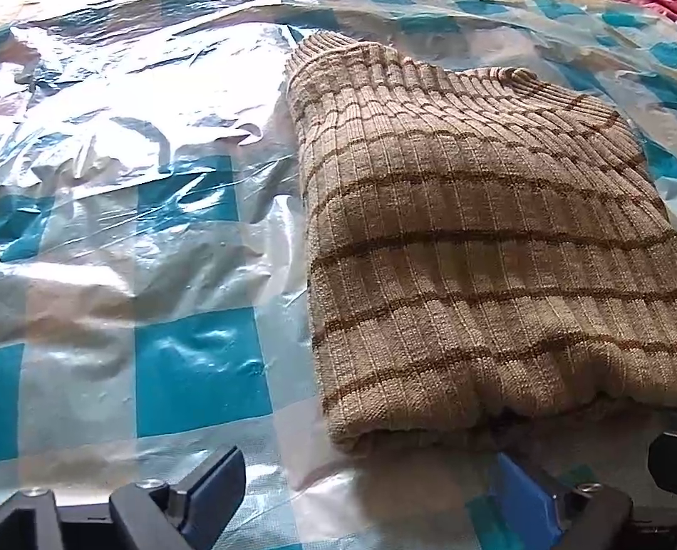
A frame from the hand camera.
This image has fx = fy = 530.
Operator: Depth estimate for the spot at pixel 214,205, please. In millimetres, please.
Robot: 275 mm
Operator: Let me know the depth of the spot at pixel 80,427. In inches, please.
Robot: 7.5 in
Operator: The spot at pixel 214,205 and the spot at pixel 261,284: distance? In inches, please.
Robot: 2.5 in
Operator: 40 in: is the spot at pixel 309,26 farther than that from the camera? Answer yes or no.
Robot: No
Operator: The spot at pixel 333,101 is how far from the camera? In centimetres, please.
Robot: 27.9 cm
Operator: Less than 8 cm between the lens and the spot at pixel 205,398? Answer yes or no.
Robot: No
